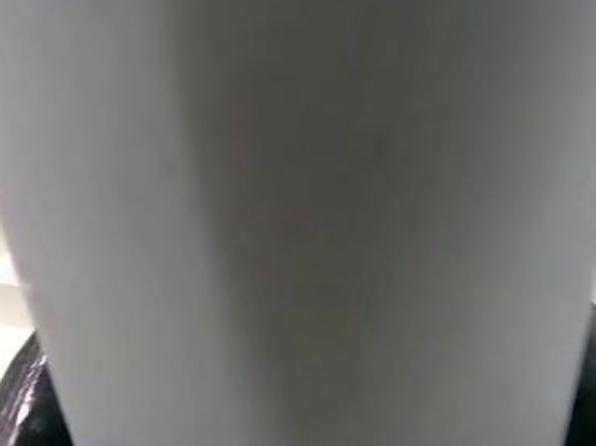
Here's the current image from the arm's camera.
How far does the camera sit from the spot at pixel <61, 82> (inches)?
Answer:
The depth at the spot at pixel <61, 82> is 1.7 in.
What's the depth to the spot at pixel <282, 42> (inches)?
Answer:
The camera is separated from the spot at pixel <282, 42> by 1.7 in.
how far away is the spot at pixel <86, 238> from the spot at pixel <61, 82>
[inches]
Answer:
Going straight from the spot at pixel <61, 82> to the spot at pixel <86, 238> covers 0.5 in.
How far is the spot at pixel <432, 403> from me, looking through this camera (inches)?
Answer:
Seen from the camera, the spot at pixel <432, 403> lies at a depth of 2.3 in.
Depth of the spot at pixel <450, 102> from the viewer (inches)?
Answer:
Seen from the camera, the spot at pixel <450, 102> lies at a depth of 1.8 in.
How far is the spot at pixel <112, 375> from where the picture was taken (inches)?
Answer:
From the viewpoint of this photo, the spot at pixel <112, 375> is 2.2 in away.
